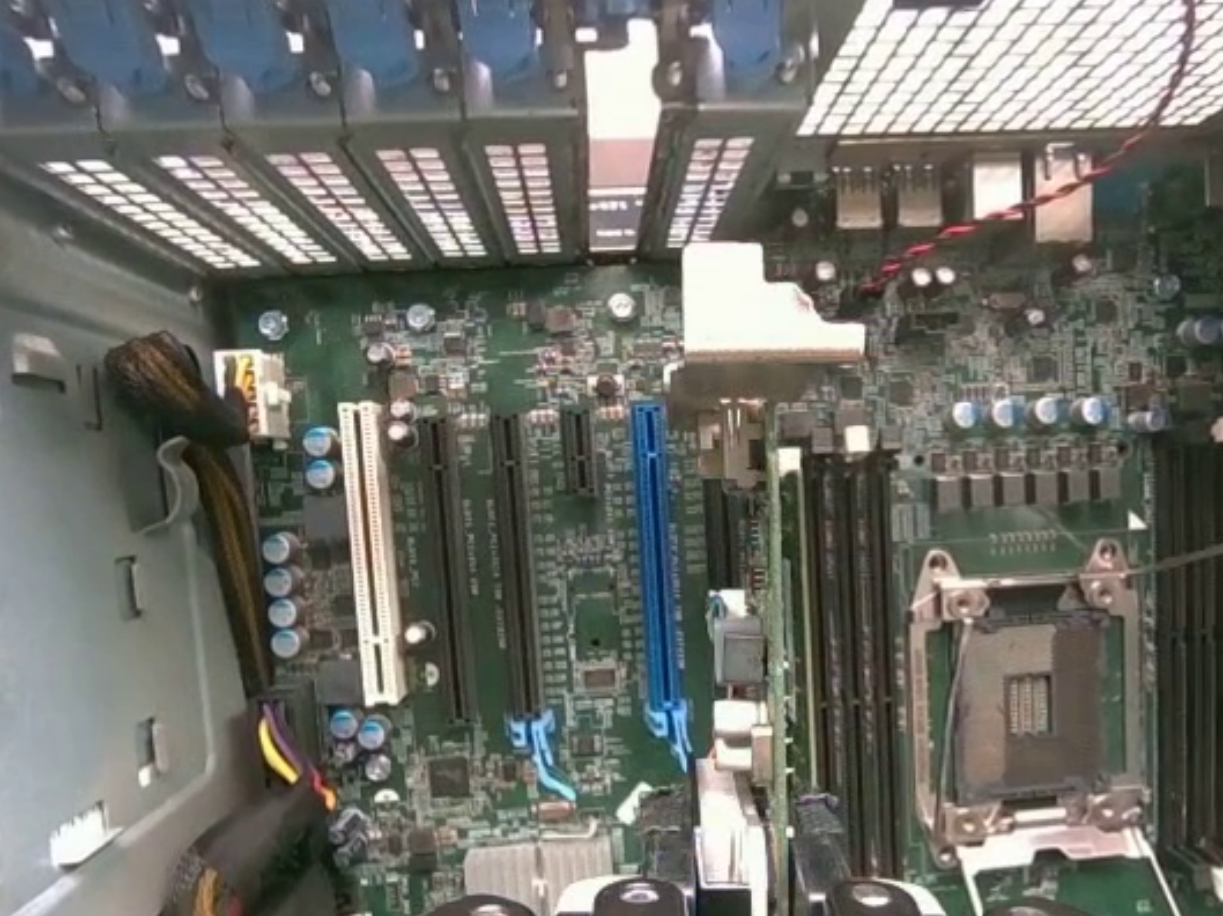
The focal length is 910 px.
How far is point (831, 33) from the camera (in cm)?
17.4
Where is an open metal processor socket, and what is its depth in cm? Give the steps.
Position in the image: (1036, 699)
Opposite edges: (1019, 576), (1031, 828)
Size in the image = √((1031 - 1019)² + (828 - 576)²) = 252 px
Physical size ≈ 8.0 cm
Depth = focal length · physical size / size in the image = 910 · 8.0 / 252 = 28.9 cm
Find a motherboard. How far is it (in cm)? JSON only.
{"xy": [569, 623], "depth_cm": 27.3}
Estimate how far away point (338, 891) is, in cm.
27.2
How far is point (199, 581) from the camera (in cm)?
24.2
